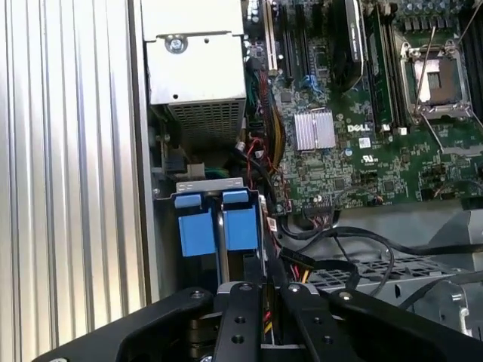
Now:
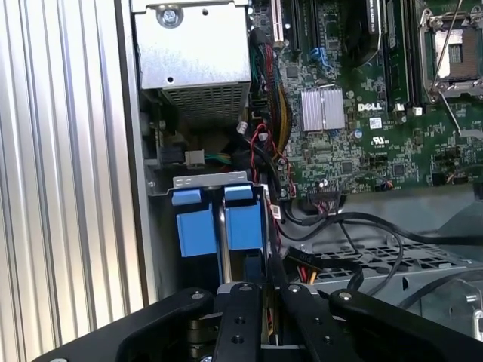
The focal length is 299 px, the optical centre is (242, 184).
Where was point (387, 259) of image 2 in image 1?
[381, 270]
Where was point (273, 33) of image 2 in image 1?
[268, 63]
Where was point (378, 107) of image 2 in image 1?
[366, 128]
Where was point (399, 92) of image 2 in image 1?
[384, 114]
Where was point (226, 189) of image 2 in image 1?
[224, 194]
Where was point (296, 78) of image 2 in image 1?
[290, 102]
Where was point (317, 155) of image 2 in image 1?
[311, 173]
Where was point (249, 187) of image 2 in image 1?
[245, 191]
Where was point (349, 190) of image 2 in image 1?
[342, 205]
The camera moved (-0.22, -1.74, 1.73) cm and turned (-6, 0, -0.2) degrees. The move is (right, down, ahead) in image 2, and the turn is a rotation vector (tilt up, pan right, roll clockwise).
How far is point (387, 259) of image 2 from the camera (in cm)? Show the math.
Same point in image 1: (381, 270)
Lens distortion: small
Without the rotation = (381, 270) rotated by (6, 0, 0.2) degrees = (377, 237)
Disparity in y = 237 - 259 = -22 px
Pixels from centre = 237 - 184 = 53 px
Depth = (focal length * move down - pixels from centre * move ahead) / disparity = (299 * (-1.74) - 53 * 1.73) / (-22) = (-520.26 - 91.69) / (-22) = -611.95 / (-22) = 27.8 cm
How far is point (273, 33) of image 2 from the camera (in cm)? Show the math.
Same point in image 1: (268, 63)
Lens distortion: small
Without the rotation = (268, 63) rotated by (6, 0, 0.2) degrees = (270, 25)
Disparity in y = 25 - 33 = -8 px, too small to triangulate
Depth by eye ~ 30.5 cm
